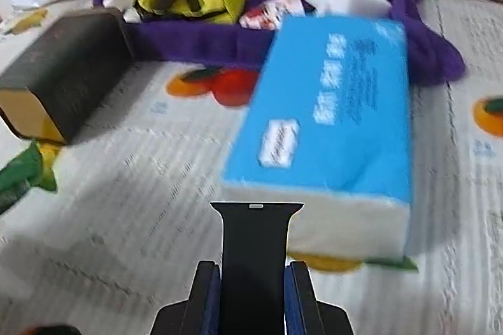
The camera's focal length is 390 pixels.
- Would the blue tissue pack at x=330, y=129 lead if the blue tissue pack at x=330, y=129 and the black watch strap at x=254, y=288 got reeled in toward the camera together?
- No
- If the black watch strap at x=254, y=288 were spun around to face directly toward the blue tissue pack at x=330, y=129, which side of the picture would it be facing, right or left?
- Right
- If this image were projected onto a thin translucent screen, which side of the blue tissue pack at x=330, y=129 would the black watch strap at x=254, y=288 seem to be on, right or left, to someone standing behind the screen?
- Right
- Starting a slow upward pan at the bottom of the picture, which would a viewer see before the other: the blue tissue pack at x=330, y=129 or the black watch strap at x=254, y=288?
- The black watch strap
- If a lamp at the camera lit two equally pale objects, which would get more light, the blue tissue pack at x=330, y=129 or the black watch strap at x=254, y=288?
- The black watch strap
